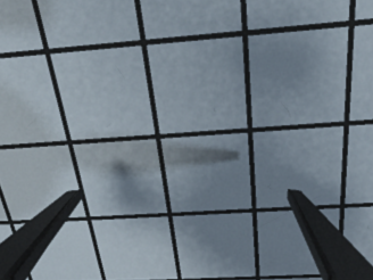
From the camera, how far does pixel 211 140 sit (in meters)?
0.131

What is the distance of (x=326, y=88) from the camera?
0.378 ft

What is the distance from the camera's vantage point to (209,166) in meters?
0.136

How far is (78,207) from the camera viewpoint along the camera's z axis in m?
0.154

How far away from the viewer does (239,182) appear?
13.8cm

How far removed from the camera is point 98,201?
15.2cm

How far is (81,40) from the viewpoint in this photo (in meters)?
0.121

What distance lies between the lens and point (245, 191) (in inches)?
5.49

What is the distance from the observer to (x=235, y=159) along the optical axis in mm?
133
